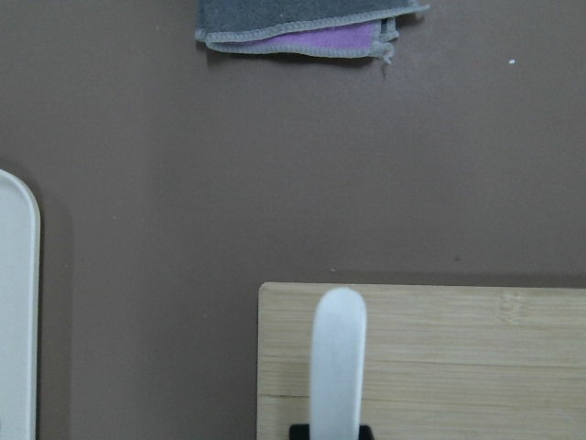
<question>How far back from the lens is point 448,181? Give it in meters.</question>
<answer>Around 0.260 meters.</answer>
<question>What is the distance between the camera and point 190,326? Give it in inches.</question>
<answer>Around 10.6 inches.</answer>
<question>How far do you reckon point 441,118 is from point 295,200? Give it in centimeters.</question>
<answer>Around 10.3 centimeters.</answer>
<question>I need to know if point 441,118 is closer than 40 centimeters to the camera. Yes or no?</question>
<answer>Yes.</answer>
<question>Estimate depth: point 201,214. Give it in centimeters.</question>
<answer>Around 27.1 centimeters.</answer>
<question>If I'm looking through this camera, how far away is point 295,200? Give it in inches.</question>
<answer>Around 10.5 inches.</answer>
